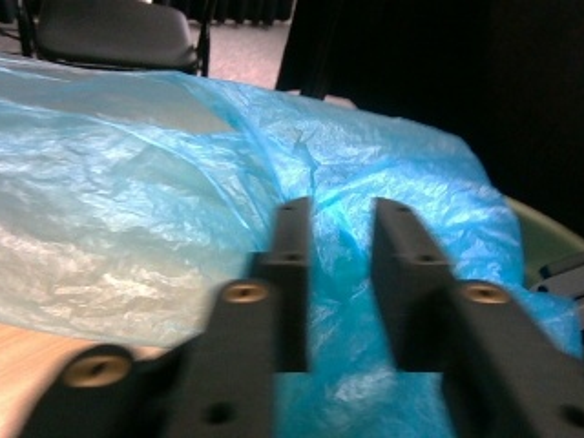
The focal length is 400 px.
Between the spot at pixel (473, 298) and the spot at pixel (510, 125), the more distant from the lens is the spot at pixel (510, 125).
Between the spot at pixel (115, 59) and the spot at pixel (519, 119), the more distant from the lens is the spot at pixel (519, 119).
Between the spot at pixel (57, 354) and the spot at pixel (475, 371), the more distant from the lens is the spot at pixel (57, 354).
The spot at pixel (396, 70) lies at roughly 1388 millimetres from the camera.
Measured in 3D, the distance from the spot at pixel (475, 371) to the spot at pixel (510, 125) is 1313 millimetres.
